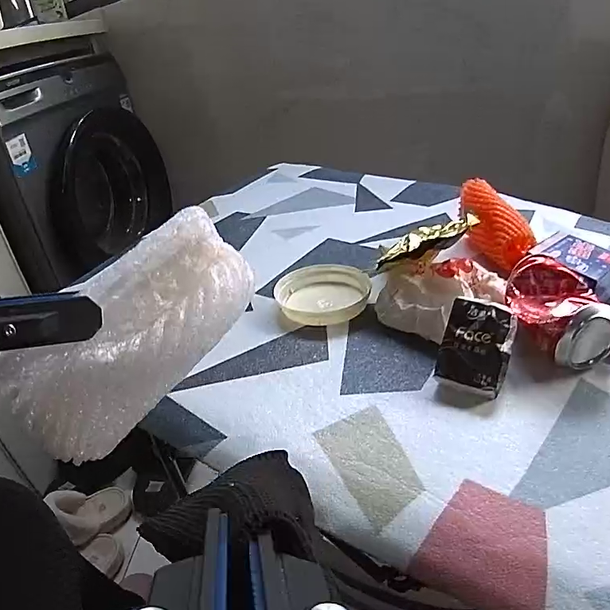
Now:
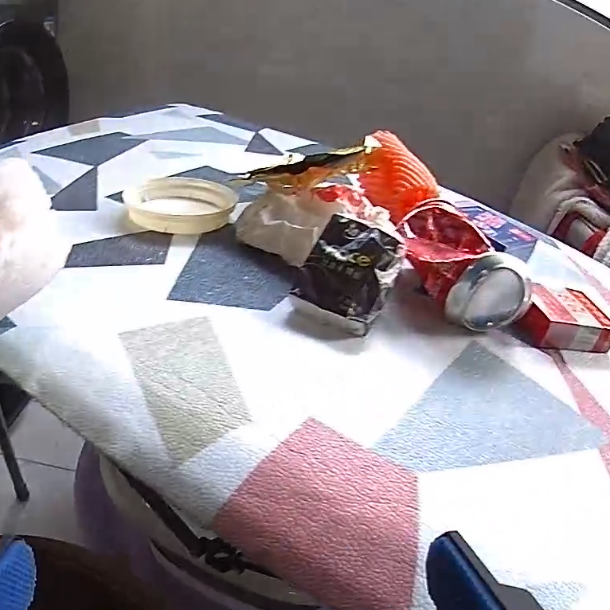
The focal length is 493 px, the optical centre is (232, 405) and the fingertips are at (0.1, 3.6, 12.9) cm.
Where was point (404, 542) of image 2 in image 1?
[538, 563]
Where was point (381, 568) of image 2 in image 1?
[523, 584]
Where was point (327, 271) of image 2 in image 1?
[459, 352]
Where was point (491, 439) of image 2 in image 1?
[598, 468]
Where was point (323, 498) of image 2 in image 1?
[481, 540]
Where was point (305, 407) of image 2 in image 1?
[461, 471]
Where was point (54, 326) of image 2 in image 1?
[261, 434]
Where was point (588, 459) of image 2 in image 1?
out of view
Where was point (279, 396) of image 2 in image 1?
[440, 466]
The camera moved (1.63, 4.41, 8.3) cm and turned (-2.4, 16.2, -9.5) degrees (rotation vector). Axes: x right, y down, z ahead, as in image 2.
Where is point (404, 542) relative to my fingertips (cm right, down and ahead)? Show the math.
Match in image 1: (538, 563)
Lens distortion: too large to triangulate
Depth: about 17.7 cm
Right of the camera: about 6.7 cm
Down from the camera: about 5.3 cm
Offset = (right, down, depth) - fingertips = (6.7, 5.3, 17.7) - (0.1, 3.6, 12.9) = (6.6, 1.7, 4.8) cm
Between the fingers? no
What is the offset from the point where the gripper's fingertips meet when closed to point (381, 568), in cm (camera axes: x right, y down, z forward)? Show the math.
Match in image 1: (523, 584)
Lens distortion: too large to triangulate
Depth: about 17.2 cm
Right of the camera: about 5.6 cm
Down from the camera: about 6.2 cm
Offset = (right, down, depth) - fingertips = (5.6, 6.2, 17.2) - (0.1, 3.6, 12.9) = (5.5, 2.6, 4.3) cm
Between the fingers? no
